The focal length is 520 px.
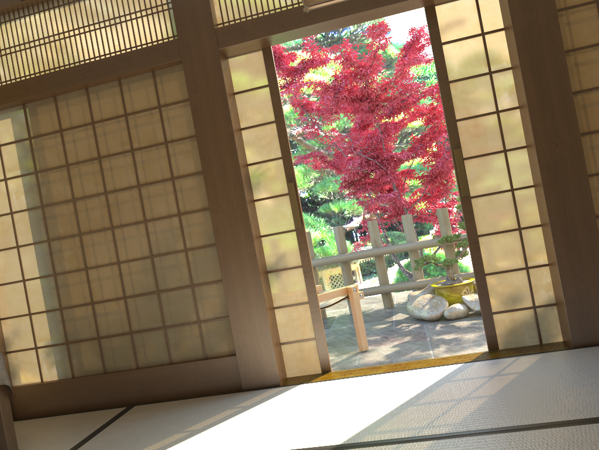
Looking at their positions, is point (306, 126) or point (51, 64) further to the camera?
point (306, 126)

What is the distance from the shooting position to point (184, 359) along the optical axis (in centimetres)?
358

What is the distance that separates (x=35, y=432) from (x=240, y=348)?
1.41m

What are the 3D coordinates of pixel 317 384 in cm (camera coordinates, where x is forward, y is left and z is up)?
(324, -11, -99)

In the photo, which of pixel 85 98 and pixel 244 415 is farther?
pixel 85 98

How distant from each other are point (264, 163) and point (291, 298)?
3.09ft

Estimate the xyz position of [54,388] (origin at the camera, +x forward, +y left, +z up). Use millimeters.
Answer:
(3715, 1753, -1167)

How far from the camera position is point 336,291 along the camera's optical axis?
422cm

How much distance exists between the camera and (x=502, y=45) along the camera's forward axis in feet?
10.7

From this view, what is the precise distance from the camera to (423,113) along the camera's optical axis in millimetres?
6704

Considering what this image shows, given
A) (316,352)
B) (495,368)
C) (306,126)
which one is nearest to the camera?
(495,368)

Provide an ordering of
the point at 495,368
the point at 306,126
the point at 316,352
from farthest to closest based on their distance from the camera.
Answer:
the point at 306,126 → the point at 316,352 → the point at 495,368

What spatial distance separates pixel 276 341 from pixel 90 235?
1521mm

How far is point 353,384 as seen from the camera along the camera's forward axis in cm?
311

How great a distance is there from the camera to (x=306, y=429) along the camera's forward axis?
8.36 ft

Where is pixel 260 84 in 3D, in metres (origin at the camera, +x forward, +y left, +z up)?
(3.54, 0.27, 0.96)

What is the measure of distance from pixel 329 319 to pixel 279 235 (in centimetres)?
267

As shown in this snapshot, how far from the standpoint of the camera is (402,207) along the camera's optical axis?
21.1 ft

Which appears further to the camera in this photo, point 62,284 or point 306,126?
point 306,126

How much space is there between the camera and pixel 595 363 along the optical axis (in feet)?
8.92

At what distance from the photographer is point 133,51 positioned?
349 cm

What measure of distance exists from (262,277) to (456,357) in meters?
1.34

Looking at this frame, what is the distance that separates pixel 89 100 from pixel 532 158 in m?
2.97
